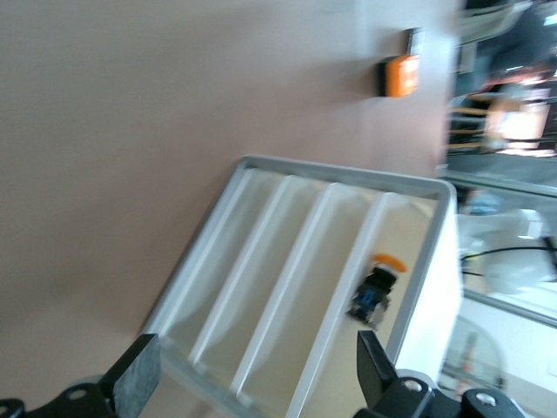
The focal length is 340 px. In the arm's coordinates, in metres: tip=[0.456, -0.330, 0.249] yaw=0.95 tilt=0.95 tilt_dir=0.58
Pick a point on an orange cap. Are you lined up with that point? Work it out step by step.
Orange cap: at (389, 261)
Where the gripper would land, going straight down: (49, 220)
Error right in the picture ≈ 0.230 m
Error up in the picture ≈ -0.070 m
Picture right, in the arm's axes = (cos(yaw), sin(yaw)) = (cos(0.95), sin(0.95)) = (0.582, 0.813)
Picture up, in the arm's axes = (-sin(yaw), cos(yaw)) = (-0.813, 0.582)
Move = error right × picture right + error up × picture up = 0.230 × (0.582, 0.813) + (-0.070) × (-0.813, 0.582) = (0.191, 0.146) m
Goal = tip + move = (0.456, -0.330) + (0.191, 0.146) = (0.647, -0.184) m
Distance to move = √(0.191² + 0.146²) = 0.240 m
Lined up (within 0.02 m)? 0.240 ≥ 0.02, so no
